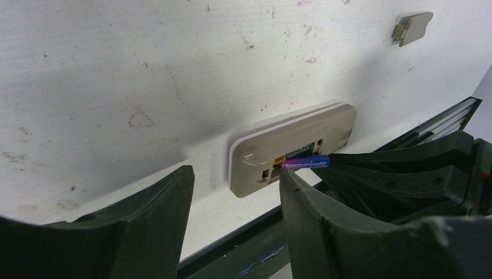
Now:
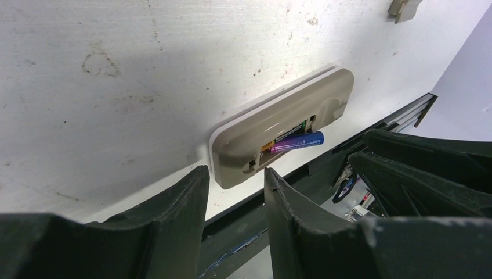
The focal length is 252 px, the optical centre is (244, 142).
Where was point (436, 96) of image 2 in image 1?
[480, 100]
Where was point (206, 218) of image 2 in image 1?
[229, 230]
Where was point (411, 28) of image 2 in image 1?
[424, 44]
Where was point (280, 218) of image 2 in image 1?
on the gripper
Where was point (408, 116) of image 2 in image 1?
[447, 123]
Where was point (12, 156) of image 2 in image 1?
[86, 186]
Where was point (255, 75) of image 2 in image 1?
[262, 110]
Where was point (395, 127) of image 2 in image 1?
[429, 136]
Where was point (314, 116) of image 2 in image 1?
[321, 140]
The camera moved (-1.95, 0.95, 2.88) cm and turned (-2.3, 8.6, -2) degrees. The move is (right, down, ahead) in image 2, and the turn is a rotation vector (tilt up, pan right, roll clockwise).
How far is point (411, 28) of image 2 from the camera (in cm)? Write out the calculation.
Same point in image 1: (424, 44)
Lens distortion: small
Corrected for the turn = (424, 44) rotated by (2.3, -8.6, 2) degrees = (377, 47)
Shift in x = 377 - 411 = -34 px
Pixels from centre = 377 - 244 = 133 px
Depth = (focal length * move right - pixels from centre * move ahead) / shift = (252 * (-1.95) - 133 * 2.88) / (-34) = (-491.4 - 383.04) / (-34) = -874.44 / (-34) = 25.7 cm
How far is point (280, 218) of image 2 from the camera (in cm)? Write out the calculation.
Same point in image 1: it moves with the camera, so can't triangulate
Depth ≈ 8.0 cm
